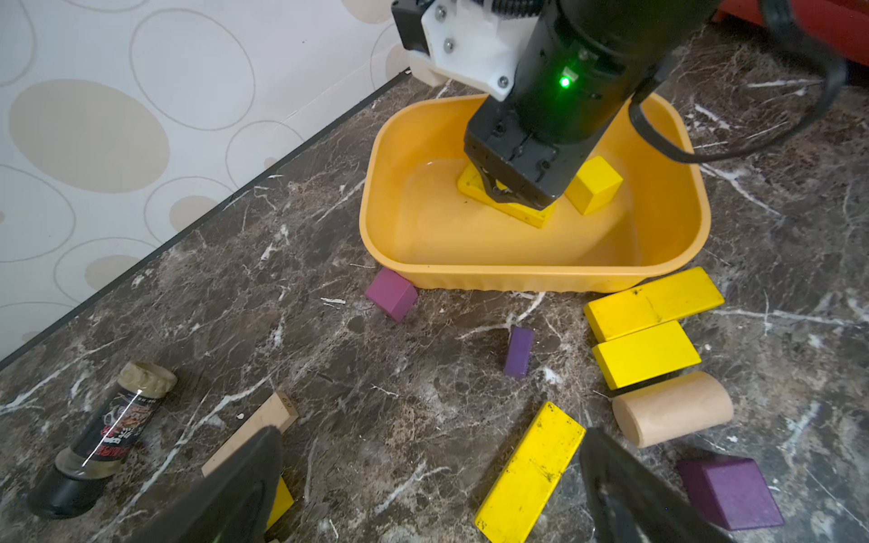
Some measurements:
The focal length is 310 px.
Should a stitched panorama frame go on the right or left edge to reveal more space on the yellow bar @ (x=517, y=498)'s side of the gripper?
right

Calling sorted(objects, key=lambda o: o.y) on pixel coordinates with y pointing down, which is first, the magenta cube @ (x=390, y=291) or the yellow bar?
the magenta cube

